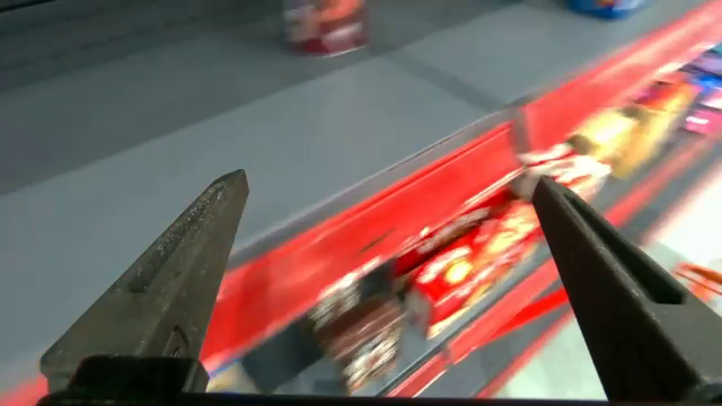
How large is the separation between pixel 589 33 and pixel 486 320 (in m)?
0.44

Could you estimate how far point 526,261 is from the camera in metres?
0.65

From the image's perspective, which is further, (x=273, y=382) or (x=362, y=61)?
(x=273, y=382)

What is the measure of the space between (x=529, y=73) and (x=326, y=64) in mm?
165

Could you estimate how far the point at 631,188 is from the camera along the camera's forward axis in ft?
2.53

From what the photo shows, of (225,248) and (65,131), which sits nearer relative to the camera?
(225,248)

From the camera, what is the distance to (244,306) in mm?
191

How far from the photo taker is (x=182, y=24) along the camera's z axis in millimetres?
380

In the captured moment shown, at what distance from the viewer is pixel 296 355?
0.58 m

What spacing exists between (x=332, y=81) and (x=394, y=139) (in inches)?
3.63

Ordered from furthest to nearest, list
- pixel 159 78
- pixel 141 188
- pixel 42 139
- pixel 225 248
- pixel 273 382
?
1. pixel 273 382
2. pixel 159 78
3. pixel 42 139
4. pixel 141 188
5. pixel 225 248

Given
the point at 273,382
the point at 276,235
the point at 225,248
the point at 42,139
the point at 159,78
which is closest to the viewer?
the point at 225,248

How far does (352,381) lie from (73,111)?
42.1 centimetres

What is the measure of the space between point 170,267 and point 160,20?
0.37 metres

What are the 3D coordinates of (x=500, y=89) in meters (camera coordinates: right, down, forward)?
(0.108, -0.089, 0.284)

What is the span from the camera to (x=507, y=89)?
284mm

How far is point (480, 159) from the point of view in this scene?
25.2cm

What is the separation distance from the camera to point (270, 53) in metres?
0.35

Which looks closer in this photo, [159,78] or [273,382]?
[159,78]

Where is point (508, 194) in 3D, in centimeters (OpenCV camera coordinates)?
(26.1, -2.5, 65.0)

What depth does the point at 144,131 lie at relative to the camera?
0.28 metres

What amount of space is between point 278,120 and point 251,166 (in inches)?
2.01

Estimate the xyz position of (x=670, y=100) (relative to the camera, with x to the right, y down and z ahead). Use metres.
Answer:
(0.572, -0.196, 0.692)
